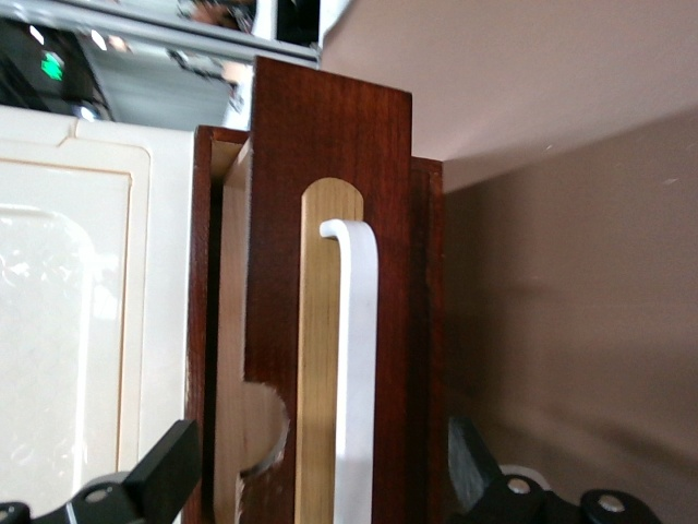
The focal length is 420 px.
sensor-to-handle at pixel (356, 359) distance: 15.8 cm.
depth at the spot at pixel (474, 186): 32.8 cm.
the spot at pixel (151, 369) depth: 28.6 cm.
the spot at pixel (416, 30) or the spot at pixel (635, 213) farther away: The spot at pixel (416, 30).
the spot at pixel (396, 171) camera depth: 20.1 cm.
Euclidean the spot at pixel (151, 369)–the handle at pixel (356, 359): 19.2 cm.
